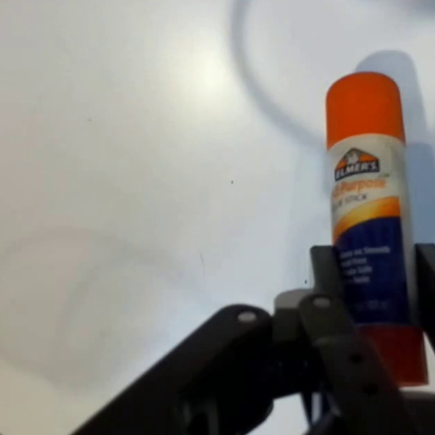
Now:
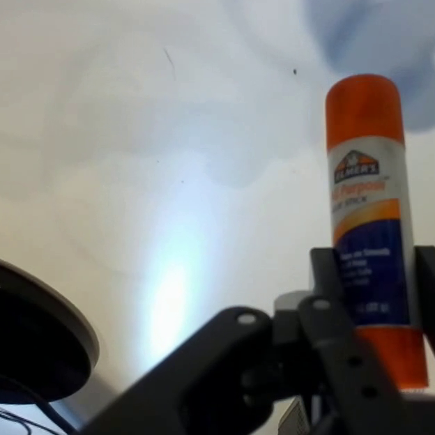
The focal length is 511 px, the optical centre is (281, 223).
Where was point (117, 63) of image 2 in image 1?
[158, 259]
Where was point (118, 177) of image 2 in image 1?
[134, 360]
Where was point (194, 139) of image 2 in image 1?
hidden
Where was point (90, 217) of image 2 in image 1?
[97, 397]
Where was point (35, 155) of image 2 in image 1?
[65, 331]
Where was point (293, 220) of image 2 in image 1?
[290, 422]
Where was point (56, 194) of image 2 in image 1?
[73, 370]
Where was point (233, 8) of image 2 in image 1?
[261, 227]
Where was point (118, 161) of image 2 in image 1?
[137, 344]
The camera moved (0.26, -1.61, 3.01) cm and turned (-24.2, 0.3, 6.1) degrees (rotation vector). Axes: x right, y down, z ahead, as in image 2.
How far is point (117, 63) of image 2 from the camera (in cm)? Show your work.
In image 1: (158, 259)
Lens distortion: small
With the camera's turn undone = (158, 259) rotated by (24.2, -0.3, -6.1) degrees = (141, 50)
Shift in x = 141 - 117 = 24 px
Pixels from centre = 141 - 281 = -140 px
Depth = (focal length * move right - pixels from centre * move ahead) / shift = (511 * 0.26 - (-140) * 3.01) / 24 = (132.86 - (-421.4)) / 24 = 554.26 / 24 = 23.1 cm
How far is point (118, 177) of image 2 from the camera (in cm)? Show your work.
In image 1: (134, 360)
Lens distortion: small
With the camera's turn undone = (134, 360) rotated by (24.2, -0.3, -6.1) degrees = (139, 155)
Shift in y = 155 - 177 = -22 px
Pixels from centre = 155 - 223 = -68 px
Depth = (focal length * move down - pixels from centre * move ahead) / shift = (511 * (-1.61) - (-68) * 3.01) / (-22) = (-822.71 - (-204.68)) / (-22) = -618.03 / (-22) = 28.1 cm
